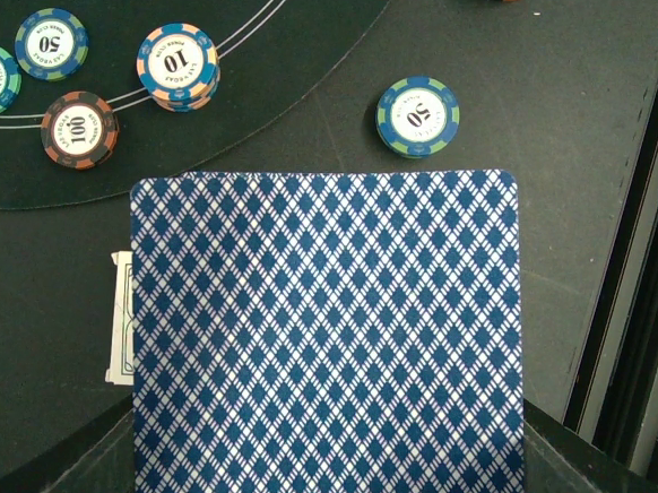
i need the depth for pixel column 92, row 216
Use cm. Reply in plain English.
Roughly 23.4 cm.
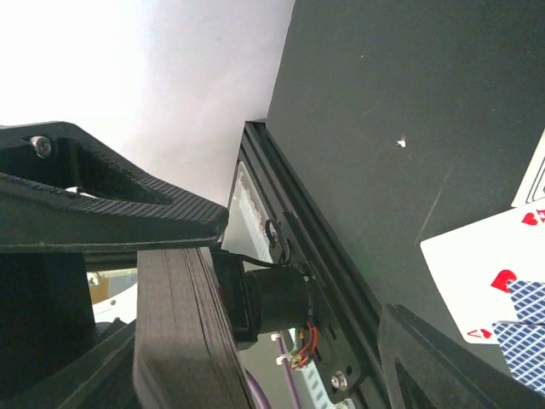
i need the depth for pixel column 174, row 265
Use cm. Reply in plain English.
Roughly 7.5 cm.
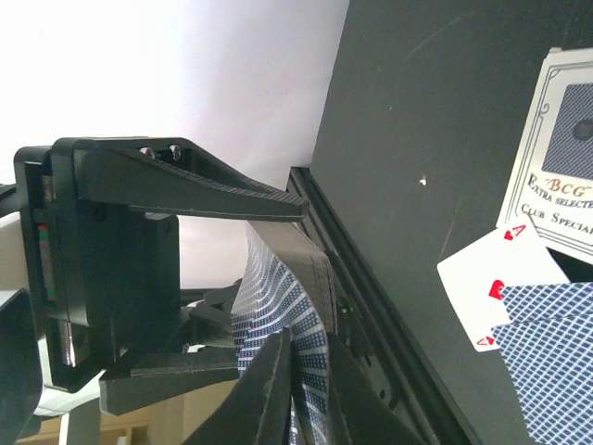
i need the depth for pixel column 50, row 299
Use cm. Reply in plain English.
Roughly 14.0 cm.
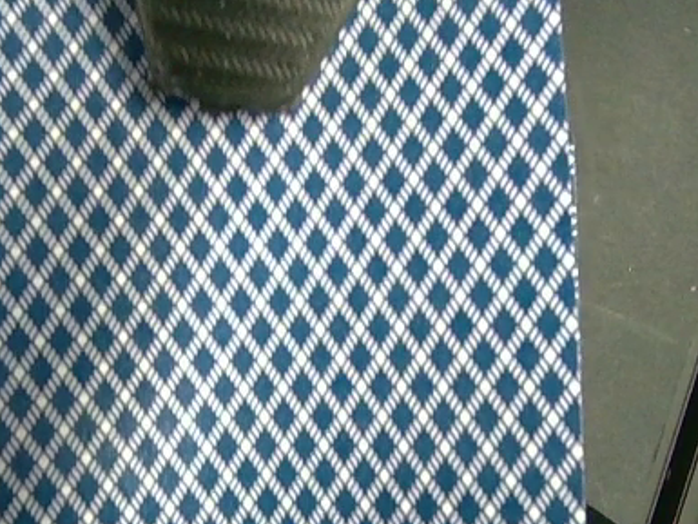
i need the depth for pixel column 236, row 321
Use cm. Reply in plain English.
Roughly 7.1 cm.
